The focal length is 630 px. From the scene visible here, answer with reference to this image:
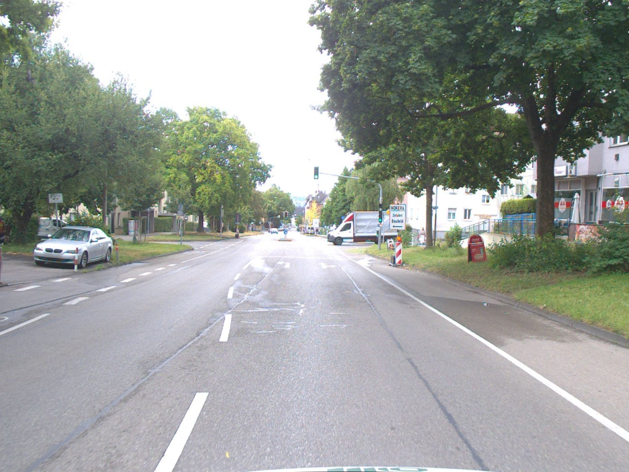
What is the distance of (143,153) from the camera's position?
1131 inches

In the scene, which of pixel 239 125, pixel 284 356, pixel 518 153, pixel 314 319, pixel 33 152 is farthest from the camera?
pixel 239 125

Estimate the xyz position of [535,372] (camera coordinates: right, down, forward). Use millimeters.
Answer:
(2526, 1488, 7159)

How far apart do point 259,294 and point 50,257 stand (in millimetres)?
11844

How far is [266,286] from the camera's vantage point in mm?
19016

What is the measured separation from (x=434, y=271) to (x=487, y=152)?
605 centimetres

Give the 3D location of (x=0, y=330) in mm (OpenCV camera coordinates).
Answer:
(-5049, 1446, 10491)

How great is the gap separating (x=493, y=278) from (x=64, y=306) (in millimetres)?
11429

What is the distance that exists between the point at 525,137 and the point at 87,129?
18.3m

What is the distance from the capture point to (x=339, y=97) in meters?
18.7

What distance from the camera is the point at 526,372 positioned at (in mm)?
7110

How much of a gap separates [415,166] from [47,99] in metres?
20.1

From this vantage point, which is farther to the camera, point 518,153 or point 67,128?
point 67,128

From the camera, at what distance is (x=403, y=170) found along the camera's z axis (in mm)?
36067

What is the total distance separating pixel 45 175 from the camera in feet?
91.6

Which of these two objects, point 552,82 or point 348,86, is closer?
point 348,86

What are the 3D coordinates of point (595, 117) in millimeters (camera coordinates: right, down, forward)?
(8677, -3475, 19202)

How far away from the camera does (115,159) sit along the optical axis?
30708 mm

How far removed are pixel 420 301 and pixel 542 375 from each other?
8.33m

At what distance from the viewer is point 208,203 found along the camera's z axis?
6955 cm

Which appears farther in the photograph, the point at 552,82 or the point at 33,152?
the point at 33,152

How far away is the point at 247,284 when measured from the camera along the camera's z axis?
19.8m

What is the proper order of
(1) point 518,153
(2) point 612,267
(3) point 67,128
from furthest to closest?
(3) point 67,128 > (1) point 518,153 > (2) point 612,267
